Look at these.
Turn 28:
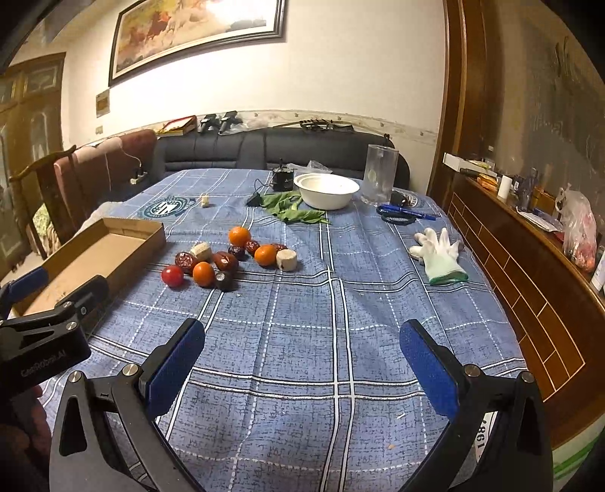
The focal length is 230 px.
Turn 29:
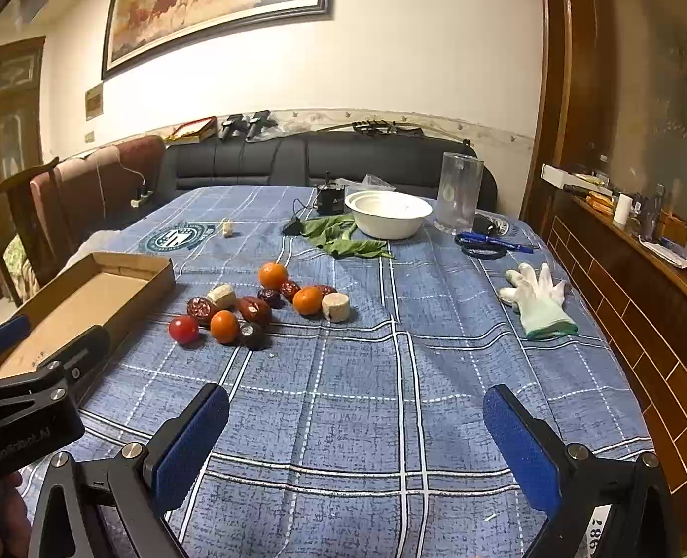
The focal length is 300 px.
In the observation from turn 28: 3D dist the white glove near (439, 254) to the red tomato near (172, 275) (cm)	39.4
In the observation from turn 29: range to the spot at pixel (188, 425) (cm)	7.4
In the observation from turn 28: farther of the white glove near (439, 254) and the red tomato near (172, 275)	white glove
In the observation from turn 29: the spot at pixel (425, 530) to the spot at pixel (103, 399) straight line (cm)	28.2
